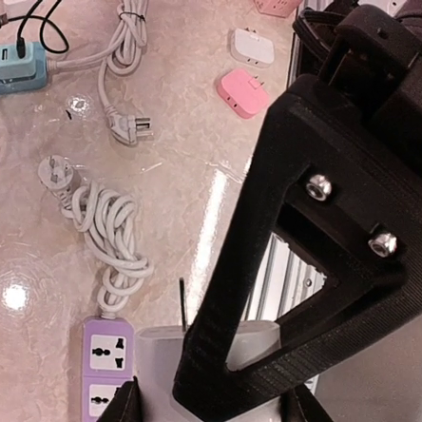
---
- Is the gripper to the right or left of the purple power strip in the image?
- Right
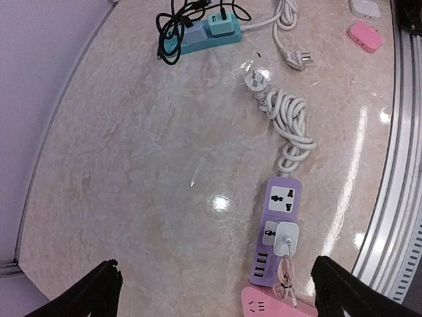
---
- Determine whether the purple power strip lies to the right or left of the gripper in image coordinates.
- Right
